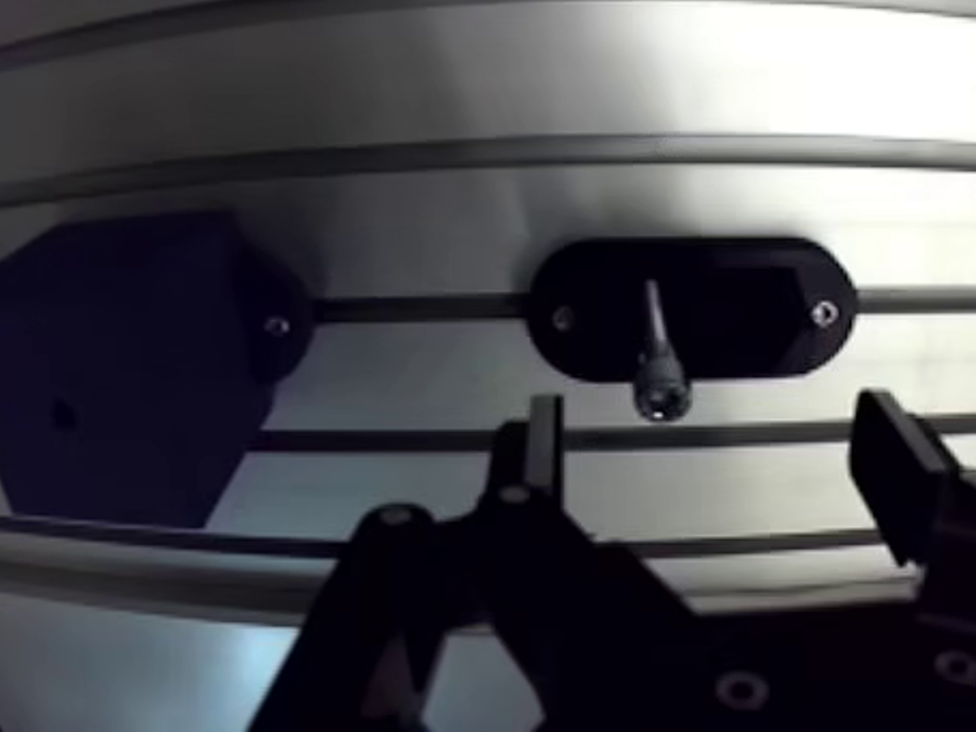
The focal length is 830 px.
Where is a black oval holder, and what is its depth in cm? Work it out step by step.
Pixel: (736, 312)
Edges: (524, 311), (856, 306)
Size in the image = sqrt((856 - 524)**2 + (311 - 306)**2) = 332 px
Physical size ~ 10.5 cm
Depth = focal length * physical size / size in the image = 830 * 10.5 / 332 = 26.2 cm
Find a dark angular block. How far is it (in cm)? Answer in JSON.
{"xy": [104, 366], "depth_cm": 19.5}
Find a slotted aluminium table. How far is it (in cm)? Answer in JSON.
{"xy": [736, 116], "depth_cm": 23.6}
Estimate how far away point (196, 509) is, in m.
0.21
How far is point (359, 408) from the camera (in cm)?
27.9
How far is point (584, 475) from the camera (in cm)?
28.9
